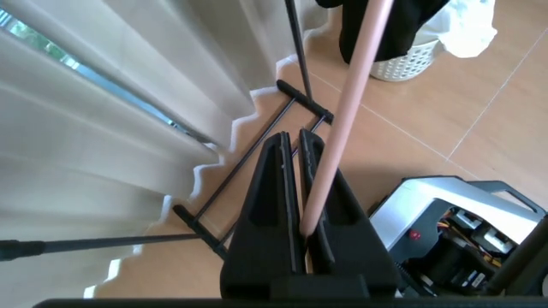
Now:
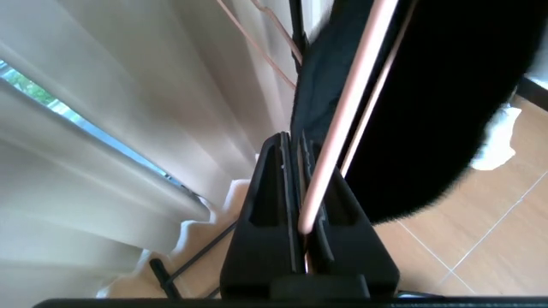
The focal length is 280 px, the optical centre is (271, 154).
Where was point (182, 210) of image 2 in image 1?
[193, 154]
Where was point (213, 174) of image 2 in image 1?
[214, 115]
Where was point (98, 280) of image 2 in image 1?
[131, 232]
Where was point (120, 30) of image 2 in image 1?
out of view
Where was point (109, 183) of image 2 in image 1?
[120, 134]
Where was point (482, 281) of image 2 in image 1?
[475, 162]
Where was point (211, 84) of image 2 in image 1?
[194, 17]
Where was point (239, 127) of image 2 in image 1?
[229, 63]
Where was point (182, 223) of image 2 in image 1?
[194, 169]
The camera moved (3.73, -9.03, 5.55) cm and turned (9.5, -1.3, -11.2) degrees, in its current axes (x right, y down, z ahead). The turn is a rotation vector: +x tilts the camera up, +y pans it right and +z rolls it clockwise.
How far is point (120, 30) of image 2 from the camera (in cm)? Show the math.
Match in image 1: out of view, so can't triangulate
Depth: about 52.0 cm
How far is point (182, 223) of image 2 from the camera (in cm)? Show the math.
Match in image 1: (194, 169)
Lens distortion: small
Without the rotation = (194, 169) rotated by (-9.5, 1.3, 11.2) degrees = (193, 201)
Shift in y = 201 - 223 = -22 px
Pixels from centre = 201 - 154 = 47 px
Depth = (focal length * move down - pixels from centre * move ahead) / shift = (280 * (-9.03) - 47 * 5.55) / (-22) = (-2528.4 - 260.85) / (-22) = -2789.25 / (-22) = 126.8 cm
